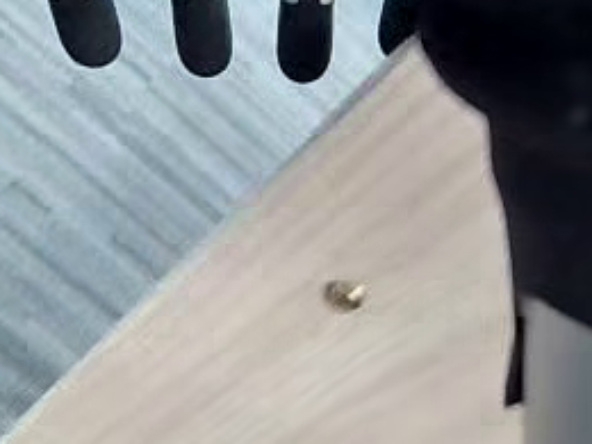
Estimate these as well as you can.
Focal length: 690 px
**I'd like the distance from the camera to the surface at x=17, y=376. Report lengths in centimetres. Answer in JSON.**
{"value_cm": 79}

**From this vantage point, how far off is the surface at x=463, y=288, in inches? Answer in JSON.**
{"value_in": 7}

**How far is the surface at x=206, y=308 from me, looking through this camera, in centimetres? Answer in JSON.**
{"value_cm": 22}

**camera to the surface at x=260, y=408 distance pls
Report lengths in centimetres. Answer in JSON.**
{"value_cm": 22}

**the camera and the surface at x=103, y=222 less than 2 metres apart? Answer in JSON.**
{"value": true}

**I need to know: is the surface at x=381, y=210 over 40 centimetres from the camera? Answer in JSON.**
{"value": false}

